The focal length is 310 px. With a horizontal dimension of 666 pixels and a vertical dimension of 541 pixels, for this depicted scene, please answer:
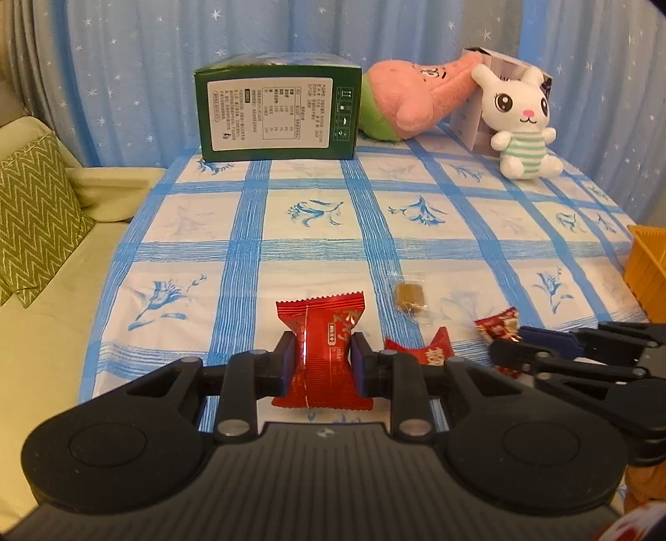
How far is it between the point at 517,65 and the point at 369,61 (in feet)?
1.174

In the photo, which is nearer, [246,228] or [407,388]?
[407,388]

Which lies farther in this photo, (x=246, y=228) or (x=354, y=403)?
(x=246, y=228)

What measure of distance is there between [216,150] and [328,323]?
31.5 centimetres

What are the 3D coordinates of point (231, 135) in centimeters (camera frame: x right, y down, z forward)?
(-11.9, -16.2, 36.0)

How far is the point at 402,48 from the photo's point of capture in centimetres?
59.0

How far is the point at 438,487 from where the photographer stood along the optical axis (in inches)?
1.65

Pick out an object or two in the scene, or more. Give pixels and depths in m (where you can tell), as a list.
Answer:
- zigzag-patterned cushion (33, 212)
- white printed label (277, 115): 0.350 m
- orange basket (647, 266)
- small pale box (470, 117): 0.462 m
- striped shirt (525, 152): 0.375 m
- red foil candy (323, 354): 0.139 m

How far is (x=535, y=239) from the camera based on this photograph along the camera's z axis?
0.993 feet

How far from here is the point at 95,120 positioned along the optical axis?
30.06 inches

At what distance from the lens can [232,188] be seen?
333 mm

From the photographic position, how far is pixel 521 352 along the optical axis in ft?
0.500

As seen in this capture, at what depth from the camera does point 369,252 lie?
268mm

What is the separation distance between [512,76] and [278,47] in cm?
50.6

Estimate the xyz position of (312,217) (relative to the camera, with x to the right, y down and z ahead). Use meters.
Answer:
(-0.012, -0.045, 0.301)

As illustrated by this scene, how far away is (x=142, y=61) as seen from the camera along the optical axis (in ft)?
2.110

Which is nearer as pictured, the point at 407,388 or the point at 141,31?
the point at 407,388

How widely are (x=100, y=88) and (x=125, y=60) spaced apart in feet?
0.476
